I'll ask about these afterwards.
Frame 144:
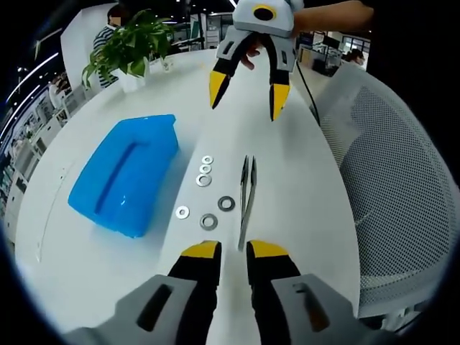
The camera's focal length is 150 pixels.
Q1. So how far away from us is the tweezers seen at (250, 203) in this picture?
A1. 16.8 centimeters

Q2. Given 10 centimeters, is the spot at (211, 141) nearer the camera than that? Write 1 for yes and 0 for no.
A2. 0

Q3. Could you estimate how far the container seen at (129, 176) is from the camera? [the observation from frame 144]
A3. 18.9 centimeters

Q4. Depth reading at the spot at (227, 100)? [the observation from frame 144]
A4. 32.4 centimeters

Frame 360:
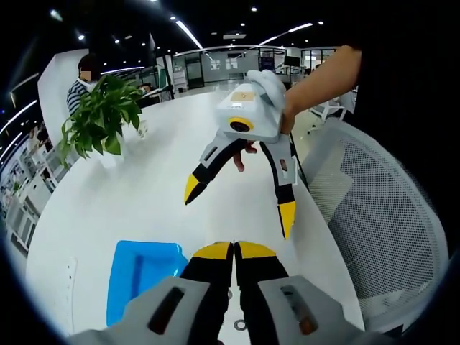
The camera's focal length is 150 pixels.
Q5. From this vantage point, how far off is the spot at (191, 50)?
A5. 432.4 centimeters

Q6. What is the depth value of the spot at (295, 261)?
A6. 19.7 centimeters

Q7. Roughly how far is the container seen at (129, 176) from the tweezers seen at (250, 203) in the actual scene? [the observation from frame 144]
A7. 17.9 centimeters

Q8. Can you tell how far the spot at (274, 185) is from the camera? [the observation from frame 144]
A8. 18.3 centimeters

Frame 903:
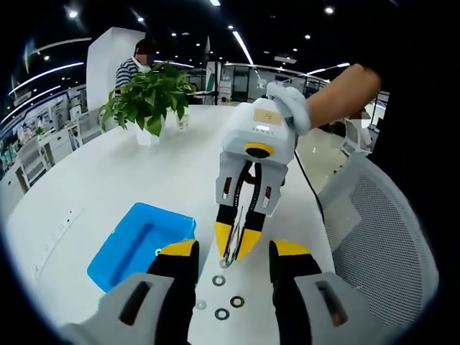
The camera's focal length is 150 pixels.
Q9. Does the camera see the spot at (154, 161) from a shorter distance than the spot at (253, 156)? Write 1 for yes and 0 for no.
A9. 0

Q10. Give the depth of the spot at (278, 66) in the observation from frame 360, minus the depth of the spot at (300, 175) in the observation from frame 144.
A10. 442.0 centimeters

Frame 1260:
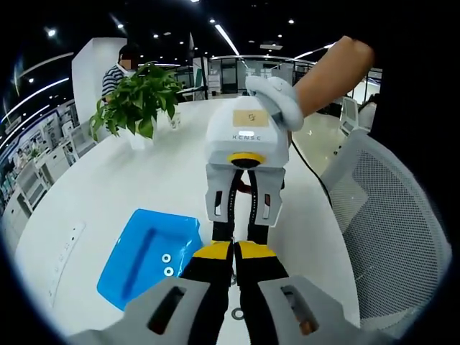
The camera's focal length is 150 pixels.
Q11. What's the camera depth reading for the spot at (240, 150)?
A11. 10.3 centimeters

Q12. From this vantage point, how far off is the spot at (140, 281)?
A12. 15.7 centimeters

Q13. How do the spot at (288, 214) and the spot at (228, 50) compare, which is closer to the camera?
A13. the spot at (288, 214)

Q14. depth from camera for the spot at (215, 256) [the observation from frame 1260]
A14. 8.5 centimeters

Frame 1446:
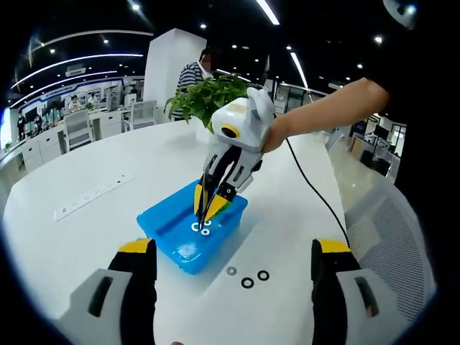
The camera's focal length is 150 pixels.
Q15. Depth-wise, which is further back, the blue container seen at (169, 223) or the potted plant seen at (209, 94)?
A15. the potted plant

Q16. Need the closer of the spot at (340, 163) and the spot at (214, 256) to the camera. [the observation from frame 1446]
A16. the spot at (214, 256)

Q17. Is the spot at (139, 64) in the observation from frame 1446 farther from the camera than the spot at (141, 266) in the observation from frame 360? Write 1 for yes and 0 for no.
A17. 1

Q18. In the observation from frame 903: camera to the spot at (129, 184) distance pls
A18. 34.7 centimeters

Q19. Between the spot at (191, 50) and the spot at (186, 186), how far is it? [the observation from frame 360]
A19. 648.9 centimeters

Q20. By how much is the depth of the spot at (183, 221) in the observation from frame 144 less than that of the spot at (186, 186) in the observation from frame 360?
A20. 7.5 centimeters

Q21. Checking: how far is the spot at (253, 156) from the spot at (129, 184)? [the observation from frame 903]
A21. 36.8 centimeters

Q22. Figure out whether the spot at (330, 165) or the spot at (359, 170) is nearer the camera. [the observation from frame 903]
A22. the spot at (359, 170)

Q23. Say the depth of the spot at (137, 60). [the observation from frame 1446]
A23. 331.3 centimeters

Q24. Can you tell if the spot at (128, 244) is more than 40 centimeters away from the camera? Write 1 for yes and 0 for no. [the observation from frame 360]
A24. 0

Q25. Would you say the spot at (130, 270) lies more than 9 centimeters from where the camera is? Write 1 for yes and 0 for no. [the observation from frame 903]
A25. 1

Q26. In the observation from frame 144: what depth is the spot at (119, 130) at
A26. 19.8 centimeters

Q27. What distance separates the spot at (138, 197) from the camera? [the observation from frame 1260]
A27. 31.7 centimeters

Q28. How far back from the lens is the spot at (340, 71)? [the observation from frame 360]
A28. 15.9 centimeters

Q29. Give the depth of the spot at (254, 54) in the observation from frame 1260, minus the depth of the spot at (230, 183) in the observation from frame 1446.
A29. 456.0 centimeters

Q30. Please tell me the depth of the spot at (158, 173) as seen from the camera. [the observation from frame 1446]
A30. 42.0 centimeters

